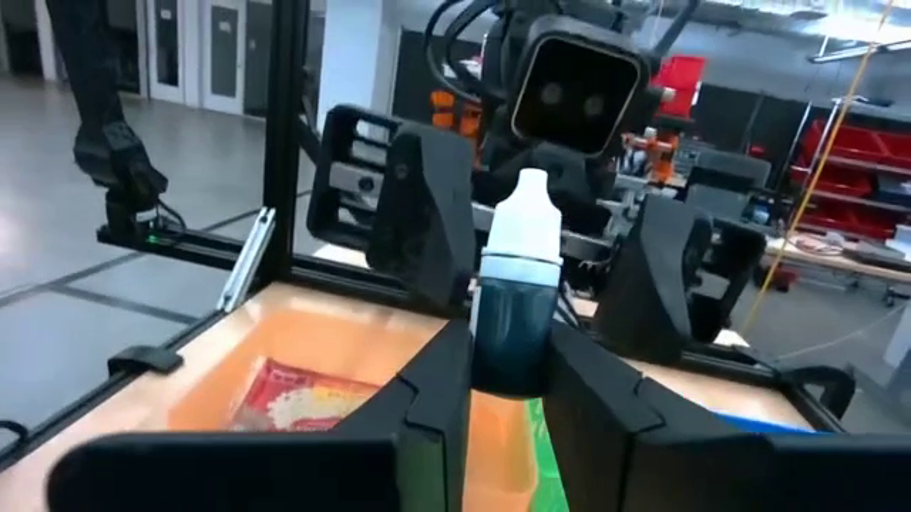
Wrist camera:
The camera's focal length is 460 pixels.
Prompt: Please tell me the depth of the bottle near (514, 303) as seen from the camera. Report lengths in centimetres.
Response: I'd estimate 10 cm.

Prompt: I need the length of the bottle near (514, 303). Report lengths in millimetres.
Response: 52 mm.

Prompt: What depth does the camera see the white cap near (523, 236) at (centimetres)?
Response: Depth: 10 cm.

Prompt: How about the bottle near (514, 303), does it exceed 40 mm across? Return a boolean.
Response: False

